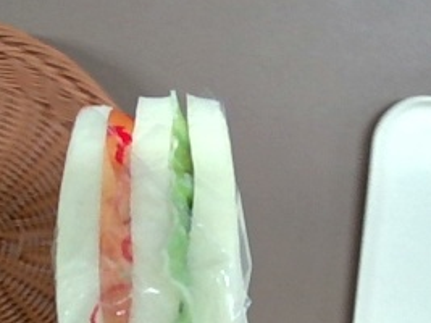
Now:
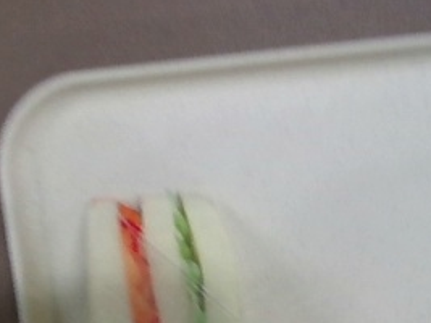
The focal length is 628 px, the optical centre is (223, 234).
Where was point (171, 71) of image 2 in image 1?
out of view
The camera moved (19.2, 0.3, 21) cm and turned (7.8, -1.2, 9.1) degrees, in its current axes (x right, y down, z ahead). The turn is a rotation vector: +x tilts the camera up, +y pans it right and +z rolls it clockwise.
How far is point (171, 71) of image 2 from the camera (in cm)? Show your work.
Same point in image 1: out of view, so can't triangulate
Depth by eye: about 23.8 cm
